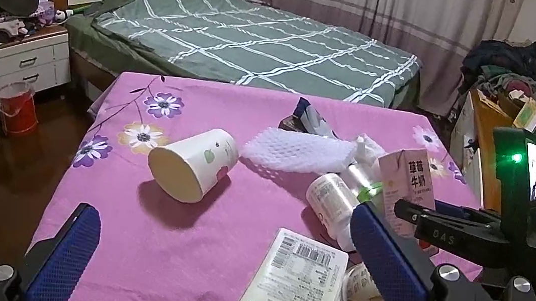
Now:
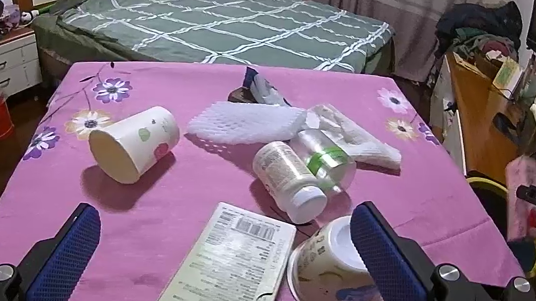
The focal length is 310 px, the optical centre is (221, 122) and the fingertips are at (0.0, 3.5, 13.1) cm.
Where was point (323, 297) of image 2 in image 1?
out of view
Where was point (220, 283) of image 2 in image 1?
out of view
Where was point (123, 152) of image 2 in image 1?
[191, 172]
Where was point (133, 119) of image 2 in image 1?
[196, 139]
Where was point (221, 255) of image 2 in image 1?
[285, 277]
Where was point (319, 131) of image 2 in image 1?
[367, 166]
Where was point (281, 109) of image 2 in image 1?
[332, 141]
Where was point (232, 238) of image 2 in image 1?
[294, 263]
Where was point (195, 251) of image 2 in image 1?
[262, 273]
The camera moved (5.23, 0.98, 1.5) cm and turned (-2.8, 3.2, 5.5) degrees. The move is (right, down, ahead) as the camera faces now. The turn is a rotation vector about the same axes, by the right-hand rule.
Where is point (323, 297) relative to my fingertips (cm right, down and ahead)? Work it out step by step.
Same point in image 1: out of view, so can't triangulate
Depth by eye: about 20.7 cm
Right of the camera: about 8.1 cm
Down from the camera: about 13.9 cm
From the fingertips = (right, down, depth) - fingertips = (8.1, 13.9, 20.7) - (0.0, 3.5, 13.1) = (8.1, 10.4, 7.6) cm
Between the fingers? no
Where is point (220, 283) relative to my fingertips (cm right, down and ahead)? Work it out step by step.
Same point in image 1: out of view, so can't triangulate
Depth by eye: about 20.6 cm
Right of the camera: about 0.0 cm
Down from the camera: about 11.8 cm
From the fingertips = (right, down, depth) - fingertips = (0.0, 11.8, 20.6) - (0.0, 3.5, 13.1) = (0.0, 8.3, 7.5) cm
Between the fingers? no
